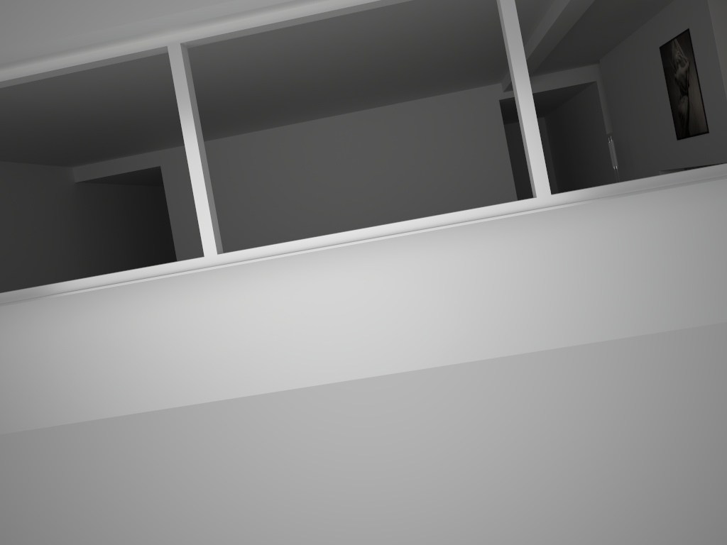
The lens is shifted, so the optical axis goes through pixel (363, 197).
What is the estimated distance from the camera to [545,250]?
3798mm

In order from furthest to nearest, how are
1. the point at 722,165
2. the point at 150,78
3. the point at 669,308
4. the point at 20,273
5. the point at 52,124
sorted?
the point at 20,273 > the point at 52,124 > the point at 150,78 > the point at 669,308 > the point at 722,165

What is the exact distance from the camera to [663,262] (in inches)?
147

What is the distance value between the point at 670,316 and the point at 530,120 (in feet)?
4.81

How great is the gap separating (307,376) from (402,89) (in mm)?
5008

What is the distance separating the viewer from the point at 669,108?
6.62 metres

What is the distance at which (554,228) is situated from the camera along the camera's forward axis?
3.79m

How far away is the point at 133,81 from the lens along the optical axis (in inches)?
216

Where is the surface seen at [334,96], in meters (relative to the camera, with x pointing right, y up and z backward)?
(-0.36, 1.26, -7.85)

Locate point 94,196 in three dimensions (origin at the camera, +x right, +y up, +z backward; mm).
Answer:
(-4406, 10, -10249)

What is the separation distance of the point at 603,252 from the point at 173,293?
2700mm

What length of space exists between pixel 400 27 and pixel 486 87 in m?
4.13

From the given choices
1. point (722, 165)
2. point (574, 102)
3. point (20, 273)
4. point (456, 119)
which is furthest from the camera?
point (574, 102)

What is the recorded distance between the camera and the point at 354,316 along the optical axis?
3914mm

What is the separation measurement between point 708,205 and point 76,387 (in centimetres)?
413

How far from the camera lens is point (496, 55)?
7.14 m

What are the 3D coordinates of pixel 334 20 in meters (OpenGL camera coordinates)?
(-0.22, 1.35, -4.77)

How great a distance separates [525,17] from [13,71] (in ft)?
13.6

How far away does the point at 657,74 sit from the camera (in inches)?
267

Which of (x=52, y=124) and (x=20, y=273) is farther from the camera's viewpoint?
(x=20, y=273)

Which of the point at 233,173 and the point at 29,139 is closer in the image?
the point at 29,139

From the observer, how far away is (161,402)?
159 inches

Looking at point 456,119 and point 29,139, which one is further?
point 456,119
